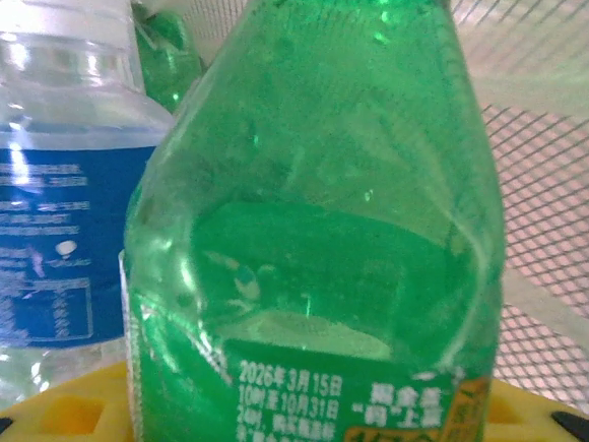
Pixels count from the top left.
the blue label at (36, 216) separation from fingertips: 6 cm.
